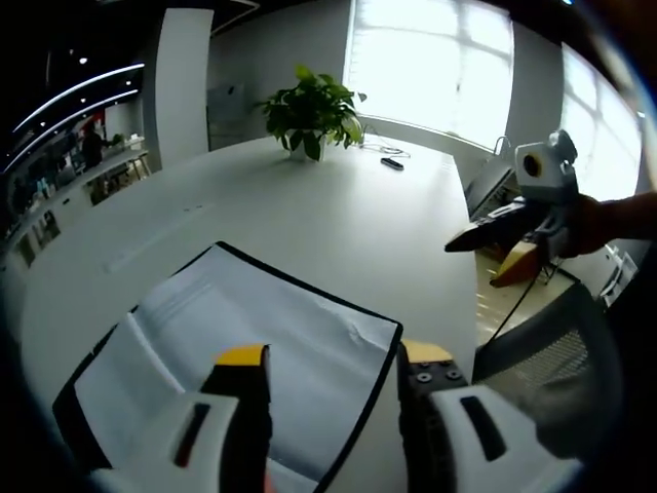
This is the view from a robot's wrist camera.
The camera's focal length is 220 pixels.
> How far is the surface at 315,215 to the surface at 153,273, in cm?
About 32.7 cm.
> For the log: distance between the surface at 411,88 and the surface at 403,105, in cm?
About 21.0 cm.
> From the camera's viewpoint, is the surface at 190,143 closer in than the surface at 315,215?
No.
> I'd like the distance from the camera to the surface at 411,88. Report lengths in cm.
About 165.7 cm.
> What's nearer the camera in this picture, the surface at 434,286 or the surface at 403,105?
The surface at 434,286.
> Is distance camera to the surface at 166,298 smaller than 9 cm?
No.
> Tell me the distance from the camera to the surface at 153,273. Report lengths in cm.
About 26.0 cm.
